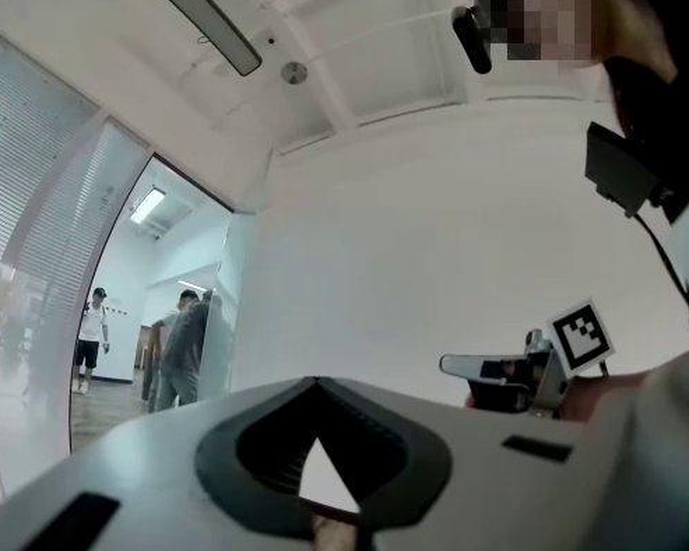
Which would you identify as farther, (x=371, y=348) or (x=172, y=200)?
(x=172, y=200)

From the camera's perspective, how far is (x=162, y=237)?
3.592 meters

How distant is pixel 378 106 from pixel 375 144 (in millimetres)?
653

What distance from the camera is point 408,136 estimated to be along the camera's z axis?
1.859m

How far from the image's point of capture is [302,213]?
193.8cm

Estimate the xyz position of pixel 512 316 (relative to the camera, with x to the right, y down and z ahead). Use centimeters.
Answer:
(95.2, 23.1, 103.7)

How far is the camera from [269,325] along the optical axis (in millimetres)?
1592

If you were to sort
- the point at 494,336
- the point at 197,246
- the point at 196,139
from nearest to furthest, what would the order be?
the point at 494,336, the point at 196,139, the point at 197,246

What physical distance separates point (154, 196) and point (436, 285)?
3.484 metres

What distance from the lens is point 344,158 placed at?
2.087 meters

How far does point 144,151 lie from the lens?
0.989 meters

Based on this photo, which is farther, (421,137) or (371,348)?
(421,137)

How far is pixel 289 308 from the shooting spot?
1584mm

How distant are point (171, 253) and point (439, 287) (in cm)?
426.0

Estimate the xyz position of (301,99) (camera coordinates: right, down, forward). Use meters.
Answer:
(-0.469, -2.101, 2.047)

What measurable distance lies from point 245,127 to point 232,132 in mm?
278

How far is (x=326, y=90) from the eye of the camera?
1782mm

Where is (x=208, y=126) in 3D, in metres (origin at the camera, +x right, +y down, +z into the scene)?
(-1.267, -1.448, 1.526)

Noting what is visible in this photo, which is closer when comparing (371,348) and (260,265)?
(371,348)

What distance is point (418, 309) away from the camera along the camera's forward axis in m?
1.255

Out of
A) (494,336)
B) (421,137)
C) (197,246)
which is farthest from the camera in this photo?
(197,246)

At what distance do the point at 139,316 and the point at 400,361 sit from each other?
4.862 meters

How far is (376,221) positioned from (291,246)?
769mm
